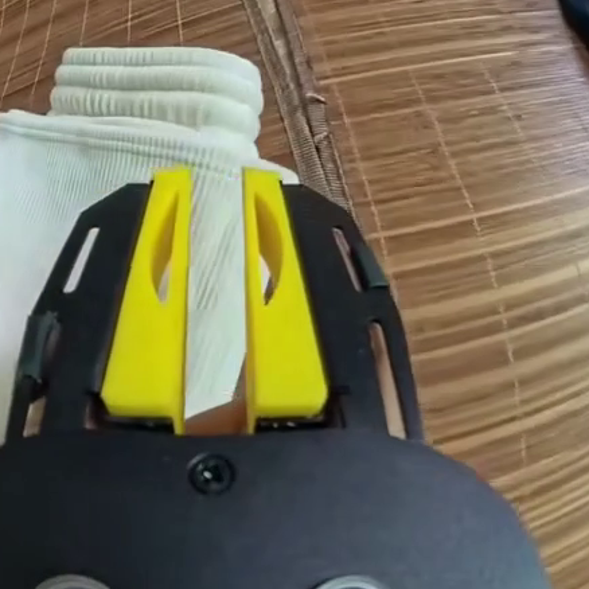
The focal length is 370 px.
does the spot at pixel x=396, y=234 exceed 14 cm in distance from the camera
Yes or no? Yes
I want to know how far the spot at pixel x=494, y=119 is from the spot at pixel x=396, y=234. 13.2 cm
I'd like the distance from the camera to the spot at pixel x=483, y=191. 24.7 cm
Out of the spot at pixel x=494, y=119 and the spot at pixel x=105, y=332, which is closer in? The spot at pixel x=105, y=332
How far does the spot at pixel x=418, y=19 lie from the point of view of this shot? 28.3 cm
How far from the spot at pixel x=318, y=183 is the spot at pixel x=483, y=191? 12.0 cm
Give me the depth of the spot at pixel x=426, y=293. 23.8 cm
